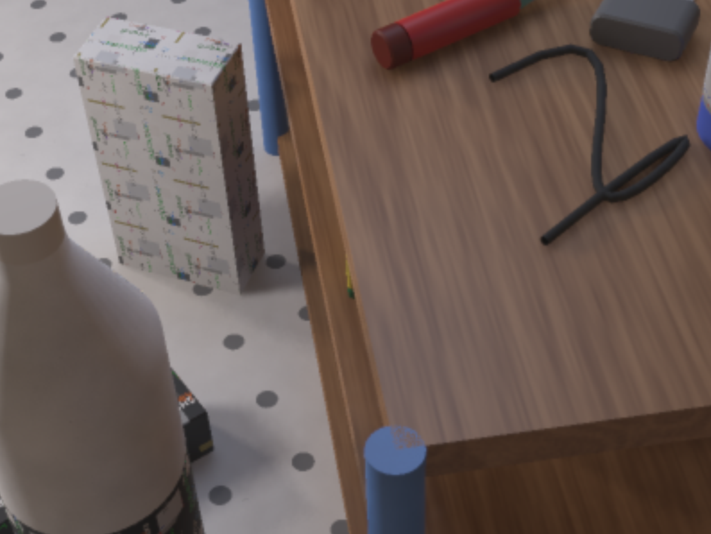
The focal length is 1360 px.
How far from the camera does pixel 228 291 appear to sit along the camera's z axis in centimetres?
89.5

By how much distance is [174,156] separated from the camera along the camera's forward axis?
822 mm

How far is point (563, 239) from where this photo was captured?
1.658ft

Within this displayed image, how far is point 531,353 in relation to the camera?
467 millimetres

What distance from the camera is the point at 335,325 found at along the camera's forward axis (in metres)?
0.664

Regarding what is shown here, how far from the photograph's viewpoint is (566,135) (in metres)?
0.546

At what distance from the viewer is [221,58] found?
787 millimetres

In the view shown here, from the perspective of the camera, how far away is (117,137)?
0.829m
